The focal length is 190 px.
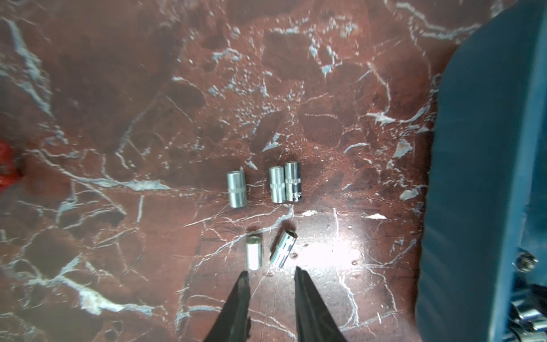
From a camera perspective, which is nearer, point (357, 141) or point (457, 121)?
point (457, 121)

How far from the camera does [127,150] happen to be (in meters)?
0.149

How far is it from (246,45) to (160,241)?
0.512 ft

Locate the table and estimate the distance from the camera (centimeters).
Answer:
(118, 118), 14.6 centimeters

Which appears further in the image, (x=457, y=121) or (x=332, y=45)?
(x=332, y=45)

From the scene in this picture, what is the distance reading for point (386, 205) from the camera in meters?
0.142

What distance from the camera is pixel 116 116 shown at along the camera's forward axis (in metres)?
0.146

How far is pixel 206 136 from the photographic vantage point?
14.4 cm

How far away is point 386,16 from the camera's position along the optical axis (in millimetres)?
127

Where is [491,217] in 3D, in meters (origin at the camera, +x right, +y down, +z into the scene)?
(0.092, 0.018, 0.080)

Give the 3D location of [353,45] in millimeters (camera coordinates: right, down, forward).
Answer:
(55, -79, 130)

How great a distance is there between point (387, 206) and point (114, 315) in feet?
0.806

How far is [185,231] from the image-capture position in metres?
0.154

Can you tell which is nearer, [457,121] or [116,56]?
[457,121]

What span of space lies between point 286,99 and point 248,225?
0.306ft

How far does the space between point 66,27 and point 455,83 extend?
0.261 meters

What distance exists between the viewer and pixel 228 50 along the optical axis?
13.5cm

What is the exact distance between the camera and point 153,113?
144 millimetres
